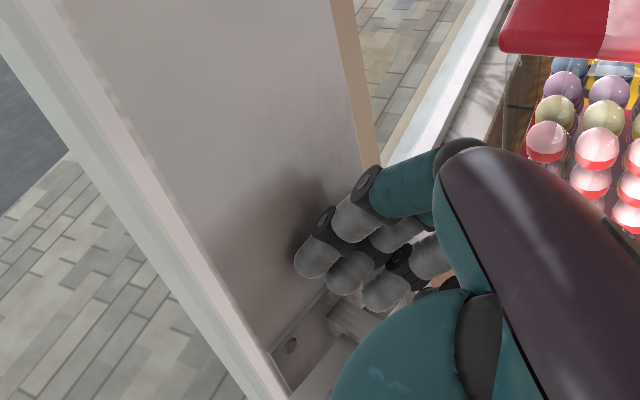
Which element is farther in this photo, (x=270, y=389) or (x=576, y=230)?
(x=270, y=389)

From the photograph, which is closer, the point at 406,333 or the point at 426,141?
the point at 406,333

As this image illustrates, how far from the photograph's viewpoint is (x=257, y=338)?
0.22 m

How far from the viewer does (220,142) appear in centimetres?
16.2

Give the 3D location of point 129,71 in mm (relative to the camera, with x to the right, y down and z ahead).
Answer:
(-46, -31, 131)

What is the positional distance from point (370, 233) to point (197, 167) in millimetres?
67

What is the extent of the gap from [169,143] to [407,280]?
0.354 feet

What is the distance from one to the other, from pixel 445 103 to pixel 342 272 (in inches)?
39.54

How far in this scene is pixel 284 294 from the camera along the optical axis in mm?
218

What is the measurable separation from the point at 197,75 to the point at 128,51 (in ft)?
0.07

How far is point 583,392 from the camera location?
7.4 cm

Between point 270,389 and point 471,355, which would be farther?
point 270,389

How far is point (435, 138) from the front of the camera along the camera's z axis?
1.08 m

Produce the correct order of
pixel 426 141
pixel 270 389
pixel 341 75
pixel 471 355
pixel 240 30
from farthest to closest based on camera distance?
pixel 426 141 > pixel 270 389 > pixel 341 75 > pixel 240 30 > pixel 471 355

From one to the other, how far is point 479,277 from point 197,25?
0.09 m

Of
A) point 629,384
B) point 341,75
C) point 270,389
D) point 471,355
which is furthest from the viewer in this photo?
point 270,389

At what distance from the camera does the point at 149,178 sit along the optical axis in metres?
0.16

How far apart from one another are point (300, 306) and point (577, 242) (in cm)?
15.1

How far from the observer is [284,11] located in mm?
162

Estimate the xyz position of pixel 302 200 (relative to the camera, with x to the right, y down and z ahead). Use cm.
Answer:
(-0.7, 0.0, 20.4)

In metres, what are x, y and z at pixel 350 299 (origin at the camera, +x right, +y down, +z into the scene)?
(0.014, 0.047, 0.257)

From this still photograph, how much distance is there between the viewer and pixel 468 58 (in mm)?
1243

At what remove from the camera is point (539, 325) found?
3.31 inches
